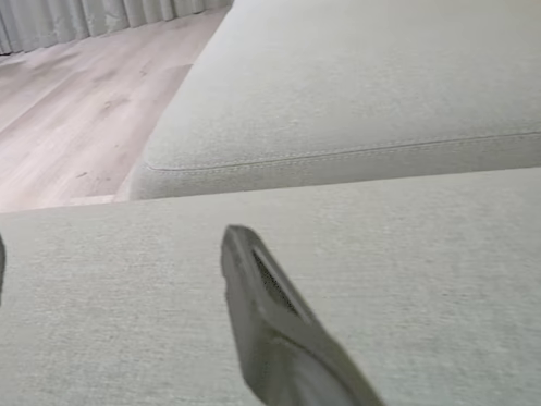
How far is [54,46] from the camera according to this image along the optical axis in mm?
3569

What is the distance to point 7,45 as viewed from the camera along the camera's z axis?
3627mm

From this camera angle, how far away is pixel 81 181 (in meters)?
1.398

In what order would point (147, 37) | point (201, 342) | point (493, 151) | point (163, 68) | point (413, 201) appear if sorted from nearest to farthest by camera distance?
point (201, 342), point (413, 201), point (493, 151), point (163, 68), point (147, 37)

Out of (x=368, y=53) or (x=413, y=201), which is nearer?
(x=413, y=201)

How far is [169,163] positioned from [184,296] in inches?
12.43

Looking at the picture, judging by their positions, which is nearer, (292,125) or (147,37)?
(292,125)

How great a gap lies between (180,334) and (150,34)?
3148 millimetres

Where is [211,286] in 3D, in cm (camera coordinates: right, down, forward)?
(-3.2, 4.7, 30.3)

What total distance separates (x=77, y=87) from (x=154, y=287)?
2277 mm

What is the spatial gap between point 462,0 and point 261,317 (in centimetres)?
89.0

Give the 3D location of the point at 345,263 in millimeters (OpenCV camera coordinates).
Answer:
(38, 33, 312)

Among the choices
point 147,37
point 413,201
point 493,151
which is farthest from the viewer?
point 147,37

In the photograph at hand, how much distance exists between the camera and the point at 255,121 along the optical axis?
602 mm

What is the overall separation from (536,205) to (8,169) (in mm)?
1549

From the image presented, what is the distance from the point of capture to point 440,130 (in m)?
0.555

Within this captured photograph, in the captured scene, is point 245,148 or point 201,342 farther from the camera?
point 245,148

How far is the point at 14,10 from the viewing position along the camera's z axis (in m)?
3.505

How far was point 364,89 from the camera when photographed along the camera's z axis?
0.614 m

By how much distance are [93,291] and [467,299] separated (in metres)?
0.191

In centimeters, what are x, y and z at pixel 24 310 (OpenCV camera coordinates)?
(-14.3, 6.5, 29.5)

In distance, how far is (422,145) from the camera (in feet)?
1.807

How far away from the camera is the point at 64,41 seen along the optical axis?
3605 millimetres
